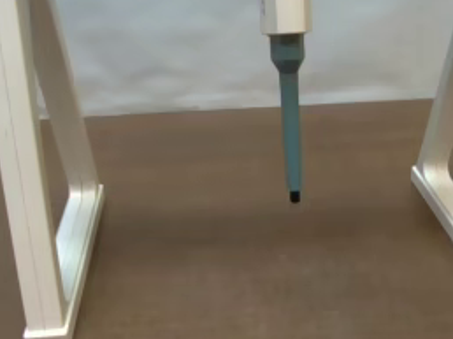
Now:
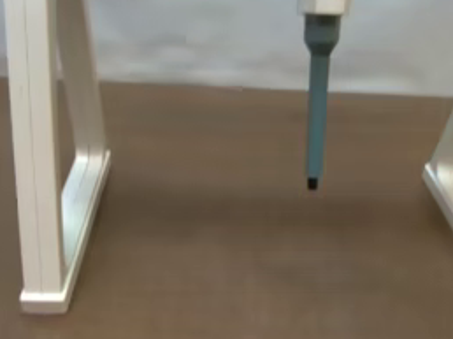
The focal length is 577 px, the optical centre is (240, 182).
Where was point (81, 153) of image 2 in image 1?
[74, 189]
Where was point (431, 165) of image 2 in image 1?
[417, 167]
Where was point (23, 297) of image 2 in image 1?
[27, 335]
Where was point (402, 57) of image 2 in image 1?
[381, 64]
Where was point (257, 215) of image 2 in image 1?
[250, 232]
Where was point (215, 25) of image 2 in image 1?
[195, 52]
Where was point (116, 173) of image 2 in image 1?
[110, 205]
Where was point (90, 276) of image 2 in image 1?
[91, 308]
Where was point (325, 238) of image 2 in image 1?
[319, 248]
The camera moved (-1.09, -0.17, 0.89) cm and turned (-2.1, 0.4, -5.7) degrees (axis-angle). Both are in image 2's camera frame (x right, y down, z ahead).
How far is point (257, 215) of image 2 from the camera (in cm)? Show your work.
Same point in image 1: (250, 232)
Lens distortion: small
Corrected for the turn = (250, 232) rotated by (2.1, -0.4, 5.7) degrees = (242, 211)
Shift in x = 242 − 257 = -15 px
Pixels from centre = 242 − 240 = 2 px
Depth = (focal length × move right − pixels from centre × move ahead) ÷ shift = (577 × (-1.09) − 2 × 0.89) ÷ (-15) = (-628.93 − 1.78) ÷ (-15) = -630.71 ÷ (-15) = 42.0 cm
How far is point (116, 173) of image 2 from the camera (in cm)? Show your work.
Same point in image 1: (110, 205)
Lens distortion: small
Corrected for the turn = (110, 205) rotated by (2.1, -0.4, 5.7) degrees = (105, 171)
Shift in x = 105 − 116 = -11 px
Pixels from centre = 105 − 240 = -135 px
Depth = (focal length × move right − pixels from centre × move ahead) ÷ shift = (577 × (-1.09) − (-135) × 0.89) ÷ (-11) = (-628.93 − (-120.15)) ÷ (-11) = -508.78 ÷ (-11) = 46.3 cm
